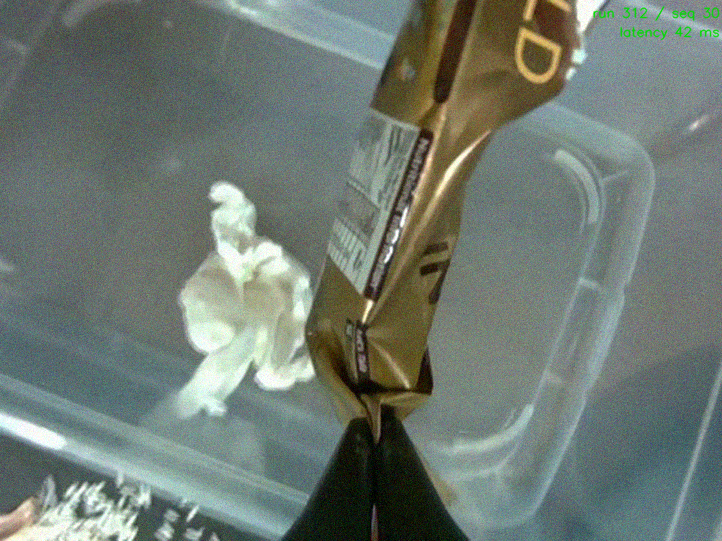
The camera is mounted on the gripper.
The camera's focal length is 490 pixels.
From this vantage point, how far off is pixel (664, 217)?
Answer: ~20.7 centimeters
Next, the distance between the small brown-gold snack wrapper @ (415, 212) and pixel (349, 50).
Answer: ~19.2 centimeters
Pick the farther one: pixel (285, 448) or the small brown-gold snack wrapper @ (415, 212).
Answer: pixel (285, 448)
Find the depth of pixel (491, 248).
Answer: ~23.1 centimeters
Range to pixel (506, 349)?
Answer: ~22.5 centimeters
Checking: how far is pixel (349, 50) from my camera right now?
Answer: ~24.2 centimeters
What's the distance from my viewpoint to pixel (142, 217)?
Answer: ~23.7 centimeters
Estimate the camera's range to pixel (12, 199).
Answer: ~24.0 centimeters
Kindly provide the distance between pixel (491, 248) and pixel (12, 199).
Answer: ~23.1 centimeters
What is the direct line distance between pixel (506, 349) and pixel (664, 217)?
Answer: ~9.0 centimeters
